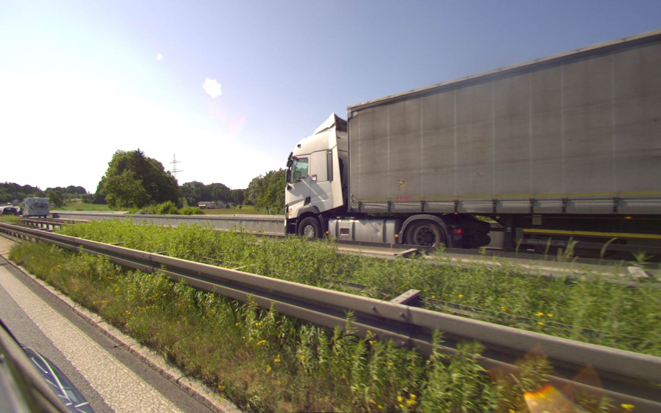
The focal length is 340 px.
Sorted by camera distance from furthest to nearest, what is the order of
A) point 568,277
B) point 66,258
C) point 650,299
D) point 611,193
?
point 66,258 > point 611,193 > point 568,277 > point 650,299

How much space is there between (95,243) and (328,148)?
6.30 meters

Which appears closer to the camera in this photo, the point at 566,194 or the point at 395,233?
the point at 566,194

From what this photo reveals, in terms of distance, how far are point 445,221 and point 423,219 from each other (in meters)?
1.02

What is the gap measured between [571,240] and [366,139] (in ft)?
22.7

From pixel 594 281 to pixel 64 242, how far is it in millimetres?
10123

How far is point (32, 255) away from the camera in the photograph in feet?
28.4

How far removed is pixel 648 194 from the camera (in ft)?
18.2

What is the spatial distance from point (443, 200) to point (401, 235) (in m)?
1.38

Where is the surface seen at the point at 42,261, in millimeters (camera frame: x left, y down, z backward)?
(6533, 1270, -7938)

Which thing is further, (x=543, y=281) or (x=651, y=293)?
(x=543, y=281)

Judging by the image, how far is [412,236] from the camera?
8334 mm

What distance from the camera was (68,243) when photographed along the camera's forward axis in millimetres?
8020

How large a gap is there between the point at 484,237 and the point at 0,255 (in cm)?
1448

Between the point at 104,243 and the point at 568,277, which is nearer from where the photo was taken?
the point at 568,277

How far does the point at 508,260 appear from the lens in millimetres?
2974

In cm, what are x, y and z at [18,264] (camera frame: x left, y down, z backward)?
(785, 146, -878)

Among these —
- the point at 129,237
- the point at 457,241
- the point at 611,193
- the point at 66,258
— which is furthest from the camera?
the point at 66,258

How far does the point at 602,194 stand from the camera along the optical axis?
5.95 meters

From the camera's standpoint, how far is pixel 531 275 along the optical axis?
273 centimetres

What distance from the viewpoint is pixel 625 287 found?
7.70 ft

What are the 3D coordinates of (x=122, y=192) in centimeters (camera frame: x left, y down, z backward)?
(3406, -210, -5749)

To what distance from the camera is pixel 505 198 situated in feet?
22.8
